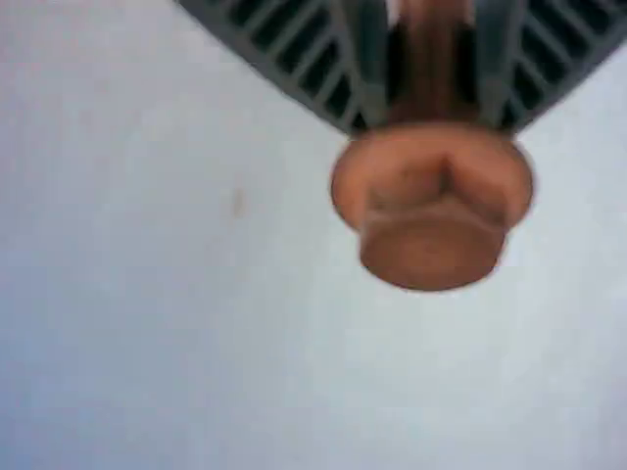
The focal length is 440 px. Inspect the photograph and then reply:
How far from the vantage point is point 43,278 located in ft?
0.873

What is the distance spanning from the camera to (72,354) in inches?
10.89

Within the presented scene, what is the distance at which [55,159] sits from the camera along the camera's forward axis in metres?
0.251

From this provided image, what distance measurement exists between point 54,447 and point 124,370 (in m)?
0.074

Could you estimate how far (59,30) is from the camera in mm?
239

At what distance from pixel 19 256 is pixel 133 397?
0.364ft

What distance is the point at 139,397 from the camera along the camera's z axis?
0.285 meters

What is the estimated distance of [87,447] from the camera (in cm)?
29.0

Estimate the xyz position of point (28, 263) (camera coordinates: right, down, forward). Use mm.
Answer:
(-169, 17, 264)

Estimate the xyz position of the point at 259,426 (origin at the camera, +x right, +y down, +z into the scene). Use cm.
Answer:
(-3.6, 12.6, 29.2)

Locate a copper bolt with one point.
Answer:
(432, 211)

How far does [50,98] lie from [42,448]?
0.222 metres

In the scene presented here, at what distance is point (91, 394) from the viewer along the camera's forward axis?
283 mm

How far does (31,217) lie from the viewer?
0.846 feet
